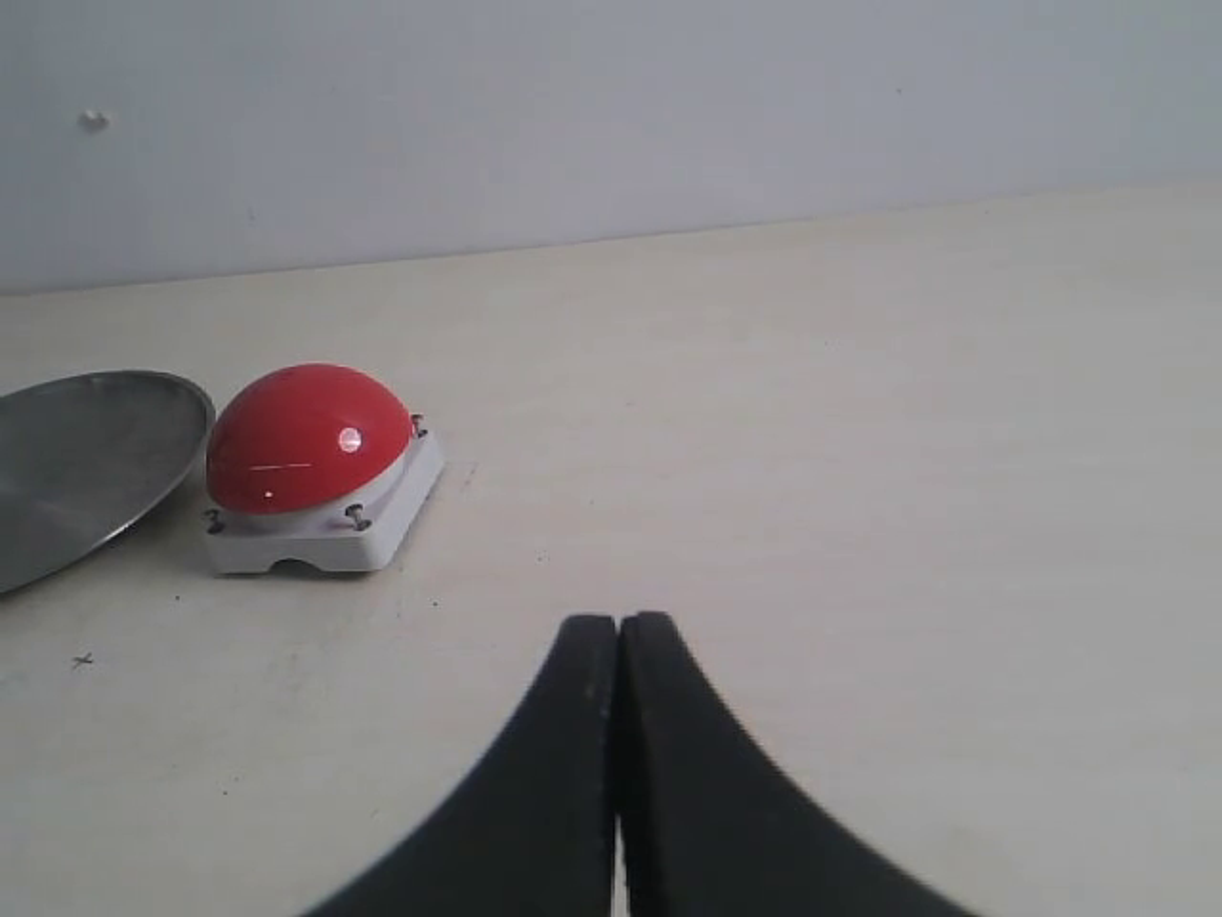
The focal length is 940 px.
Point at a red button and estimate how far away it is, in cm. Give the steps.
Location: (304, 438)
Endpoints: (205, 469), (442, 469)
Size in the image = 442 - 205 = 237 px
Real size ~ 10.6 cm
Distance = focal length * real size / size in the image = 940 * 10.6 / 237 = 42.0 cm
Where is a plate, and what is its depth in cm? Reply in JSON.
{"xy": [86, 470], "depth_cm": 51.7}
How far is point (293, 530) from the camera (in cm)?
41.2
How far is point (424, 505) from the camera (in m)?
0.458
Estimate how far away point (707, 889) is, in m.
0.063
